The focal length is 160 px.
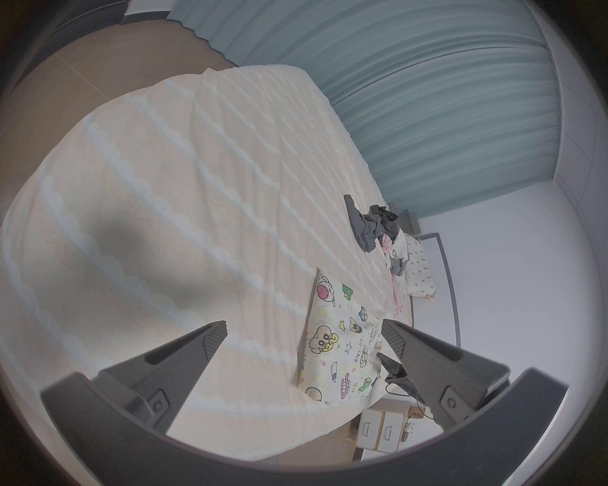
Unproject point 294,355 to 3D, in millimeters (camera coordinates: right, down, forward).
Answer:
(-13, 169, 216)

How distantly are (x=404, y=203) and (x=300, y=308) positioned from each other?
2.025 m

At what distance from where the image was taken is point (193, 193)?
16.3 centimetres

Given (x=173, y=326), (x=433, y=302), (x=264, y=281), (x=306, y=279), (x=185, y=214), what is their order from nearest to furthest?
(x=173, y=326) → (x=185, y=214) → (x=264, y=281) → (x=306, y=279) → (x=433, y=302)

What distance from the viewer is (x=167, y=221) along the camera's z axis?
0.137 metres

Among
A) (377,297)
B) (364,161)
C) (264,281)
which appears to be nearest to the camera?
(264,281)

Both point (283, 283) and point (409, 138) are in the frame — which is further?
point (409, 138)

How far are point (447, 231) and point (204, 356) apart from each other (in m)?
2.258

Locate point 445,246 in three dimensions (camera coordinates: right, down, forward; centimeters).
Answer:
(156.5, 3.1, 145.9)

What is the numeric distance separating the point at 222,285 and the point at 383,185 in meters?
1.849

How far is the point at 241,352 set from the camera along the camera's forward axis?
160 millimetres

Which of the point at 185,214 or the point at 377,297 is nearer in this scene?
the point at 185,214

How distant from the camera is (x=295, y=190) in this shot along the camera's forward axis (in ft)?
1.066

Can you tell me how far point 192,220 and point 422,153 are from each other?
179.2 cm

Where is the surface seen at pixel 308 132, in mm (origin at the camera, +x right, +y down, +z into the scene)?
(17, -347, 456)

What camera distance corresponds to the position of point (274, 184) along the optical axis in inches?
10.86

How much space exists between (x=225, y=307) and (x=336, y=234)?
1.061 feet

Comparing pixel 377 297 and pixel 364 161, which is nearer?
pixel 377 297

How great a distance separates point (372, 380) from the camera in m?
0.308

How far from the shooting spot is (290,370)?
20.3 centimetres

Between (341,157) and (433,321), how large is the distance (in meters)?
1.591

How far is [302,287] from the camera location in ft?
0.898

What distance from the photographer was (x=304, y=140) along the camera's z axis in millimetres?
416
